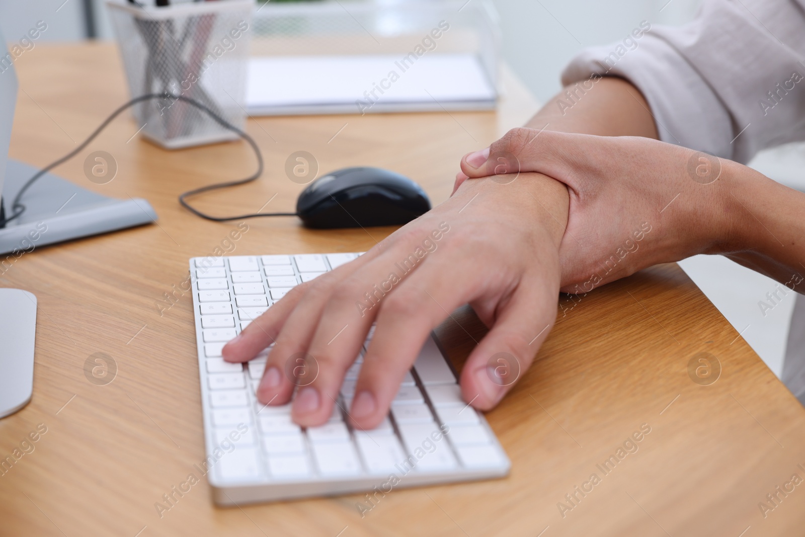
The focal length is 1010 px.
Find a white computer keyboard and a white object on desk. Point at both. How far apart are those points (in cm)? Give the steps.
White computer keyboard: at (330, 447), depth ~ 48.0 cm
White object on desk: at (362, 80), depth ~ 103.5 cm
Difference in the image plane ~ 27.7 cm
Depth difference = 103.5 - 48.0 = 55.5 cm
Distance = sqrt(difference in the image plane**2 + depth difference**2) = sqrt(27.7**2 + 55.5**2) = 62.0 cm
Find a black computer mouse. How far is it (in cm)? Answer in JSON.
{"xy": [360, 200], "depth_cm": 70.1}
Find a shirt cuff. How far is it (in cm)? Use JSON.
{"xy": [663, 92], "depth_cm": 75.3}
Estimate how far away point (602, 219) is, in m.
0.620
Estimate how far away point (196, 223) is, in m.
0.720
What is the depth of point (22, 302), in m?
0.599
